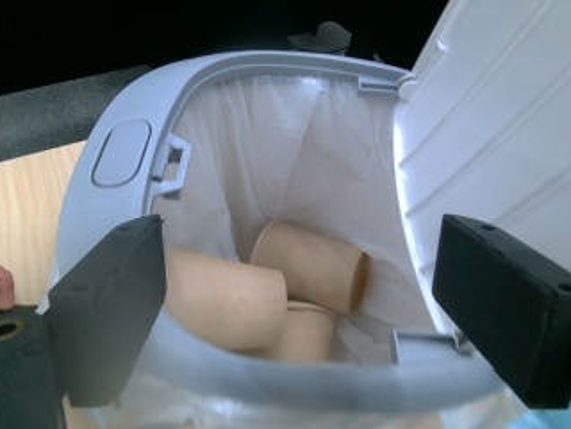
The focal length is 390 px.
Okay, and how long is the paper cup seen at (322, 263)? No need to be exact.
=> Best guess, 0.09m.
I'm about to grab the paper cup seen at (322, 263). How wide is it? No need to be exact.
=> Roughly 0.05m.
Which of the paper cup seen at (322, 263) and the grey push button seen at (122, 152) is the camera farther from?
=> The paper cup is further.
